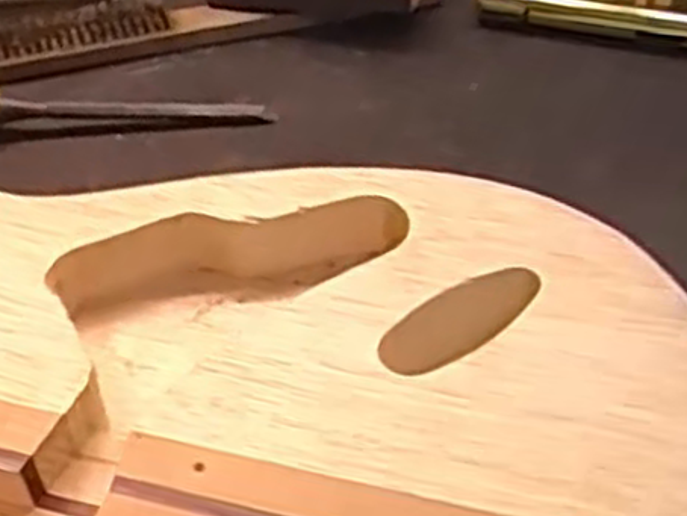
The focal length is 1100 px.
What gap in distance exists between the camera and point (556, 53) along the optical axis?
1.670 ft

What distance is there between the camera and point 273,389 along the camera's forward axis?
32.6 cm

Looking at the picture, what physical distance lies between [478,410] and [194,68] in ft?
0.821

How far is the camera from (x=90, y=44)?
508 millimetres

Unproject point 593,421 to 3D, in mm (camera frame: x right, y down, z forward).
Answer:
(71, 46, 315)

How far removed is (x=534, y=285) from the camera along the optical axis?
0.353 metres

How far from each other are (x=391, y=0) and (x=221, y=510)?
0.927 ft

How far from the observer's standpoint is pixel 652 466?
0.998 ft

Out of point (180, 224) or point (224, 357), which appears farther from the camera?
point (180, 224)

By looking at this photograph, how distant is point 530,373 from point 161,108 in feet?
0.732

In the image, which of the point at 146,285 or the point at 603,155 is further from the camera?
the point at 603,155

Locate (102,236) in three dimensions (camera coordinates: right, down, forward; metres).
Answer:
(-0.083, -0.007, 0.378)

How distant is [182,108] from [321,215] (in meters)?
0.122

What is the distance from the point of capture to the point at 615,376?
1.066 feet

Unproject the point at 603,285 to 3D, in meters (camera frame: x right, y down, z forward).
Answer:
(0.081, 0.009, 0.350)

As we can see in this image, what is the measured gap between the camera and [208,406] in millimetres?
322

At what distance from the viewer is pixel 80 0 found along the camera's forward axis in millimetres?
512

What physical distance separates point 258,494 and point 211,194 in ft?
0.406

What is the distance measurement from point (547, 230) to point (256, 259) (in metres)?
0.101

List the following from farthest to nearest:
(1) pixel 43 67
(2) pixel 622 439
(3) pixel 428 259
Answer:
(1) pixel 43 67 > (3) pixel 428 259 > (2) pixel 622 439

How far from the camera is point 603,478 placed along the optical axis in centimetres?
30.2

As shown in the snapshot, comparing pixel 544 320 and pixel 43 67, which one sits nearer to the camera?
pixel 544 320

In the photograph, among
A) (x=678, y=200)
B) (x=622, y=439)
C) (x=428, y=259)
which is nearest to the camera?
(x=622, y=439)
